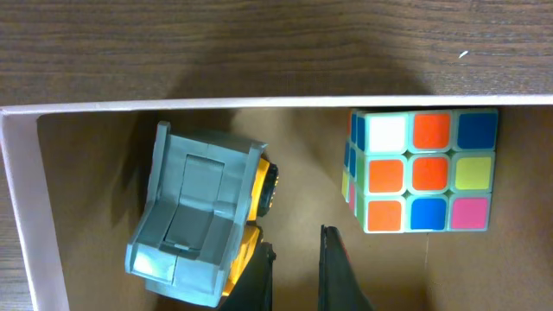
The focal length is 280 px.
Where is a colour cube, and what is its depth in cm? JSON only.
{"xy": [419, 154], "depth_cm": 12.7}
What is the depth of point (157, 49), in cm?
18.4
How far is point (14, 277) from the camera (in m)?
0.223
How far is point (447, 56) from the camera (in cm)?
17.0
